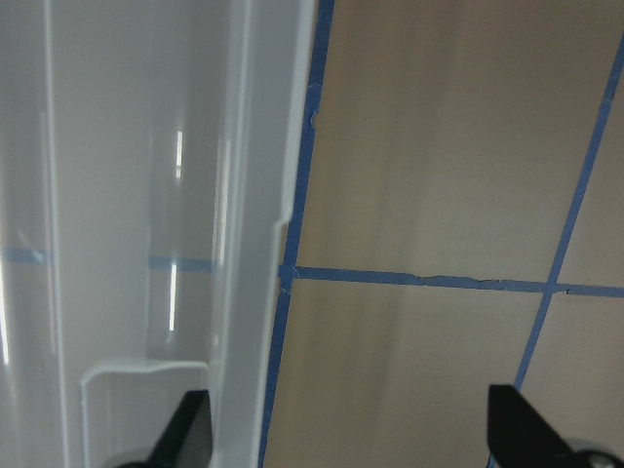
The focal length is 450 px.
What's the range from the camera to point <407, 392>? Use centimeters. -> It's 40.8 centimeters away.
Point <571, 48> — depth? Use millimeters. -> 334 millimeters from the camera.
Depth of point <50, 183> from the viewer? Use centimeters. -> Roughly 29.0 centimeters.
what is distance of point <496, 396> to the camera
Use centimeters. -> The depth is 13.9 centimeters.
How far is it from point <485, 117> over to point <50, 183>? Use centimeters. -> ~30.5 centimeters
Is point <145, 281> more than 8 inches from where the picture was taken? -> yep
